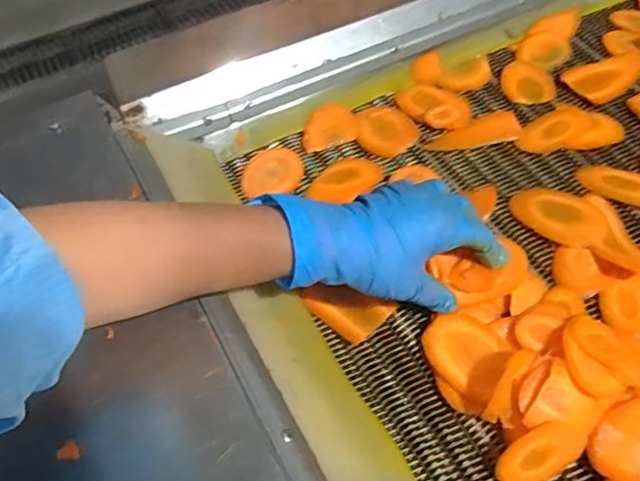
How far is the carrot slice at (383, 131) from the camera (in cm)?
54.7
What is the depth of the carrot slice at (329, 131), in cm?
55.6
